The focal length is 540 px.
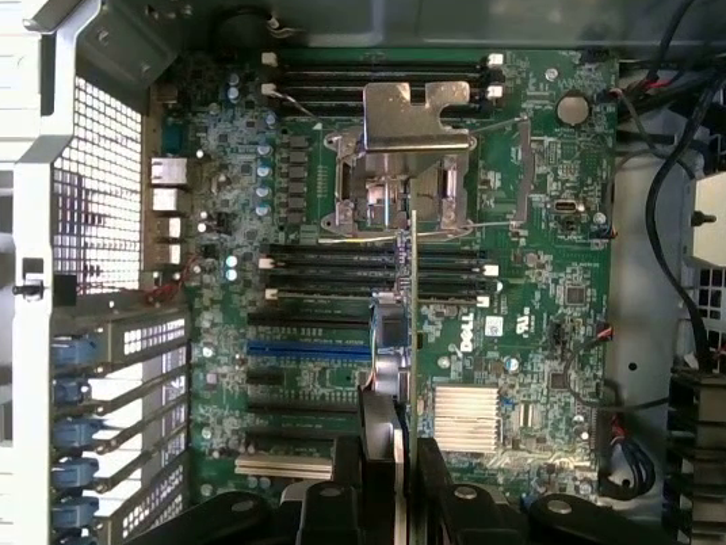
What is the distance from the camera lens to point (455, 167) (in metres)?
0.354

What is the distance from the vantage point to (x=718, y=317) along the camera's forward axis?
334 mm

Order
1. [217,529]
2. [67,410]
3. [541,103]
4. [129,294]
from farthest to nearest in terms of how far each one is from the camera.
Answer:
[541,103] > [129,294] > [67,410] > [217,529]

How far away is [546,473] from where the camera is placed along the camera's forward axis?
35.8 centimetres

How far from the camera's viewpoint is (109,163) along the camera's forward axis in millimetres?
295

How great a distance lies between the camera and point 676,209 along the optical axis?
0.361 meters

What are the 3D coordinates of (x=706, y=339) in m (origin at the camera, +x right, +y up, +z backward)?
(0.212, -0.042, -0.332)

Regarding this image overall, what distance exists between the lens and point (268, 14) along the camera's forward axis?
32.8 cm

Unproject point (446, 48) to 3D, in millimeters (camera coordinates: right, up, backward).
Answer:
(55, 148, -358)

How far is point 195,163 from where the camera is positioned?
36.1 cm

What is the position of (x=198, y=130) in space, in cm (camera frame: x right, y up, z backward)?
(-11.5, 9.8, -37.0)

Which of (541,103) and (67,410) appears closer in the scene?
(67,410)

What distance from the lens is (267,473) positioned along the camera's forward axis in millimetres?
357

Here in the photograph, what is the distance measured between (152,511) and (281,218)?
0.202 meters

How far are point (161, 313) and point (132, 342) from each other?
4.3 cm

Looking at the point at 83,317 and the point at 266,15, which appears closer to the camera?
the point at 83,317

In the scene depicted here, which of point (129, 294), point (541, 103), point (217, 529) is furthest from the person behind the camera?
point (541, 103)

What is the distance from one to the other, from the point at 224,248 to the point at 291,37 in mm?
148

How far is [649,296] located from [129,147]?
35.1 centimetres

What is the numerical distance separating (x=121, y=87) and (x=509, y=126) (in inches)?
9.52

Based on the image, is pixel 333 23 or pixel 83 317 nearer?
pixel 83 317

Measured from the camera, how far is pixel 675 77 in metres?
0.348

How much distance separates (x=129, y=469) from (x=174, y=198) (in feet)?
0.548
